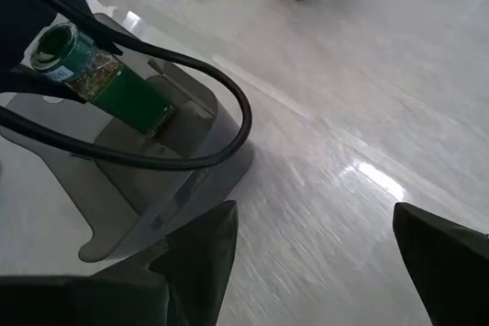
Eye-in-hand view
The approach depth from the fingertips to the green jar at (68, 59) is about 5.0 in.
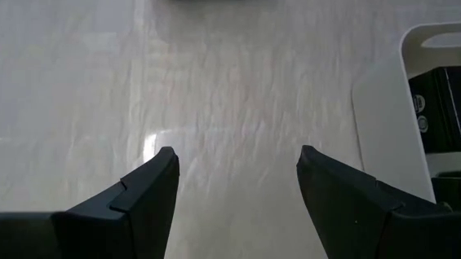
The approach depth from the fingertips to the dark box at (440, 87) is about 3.0 in.
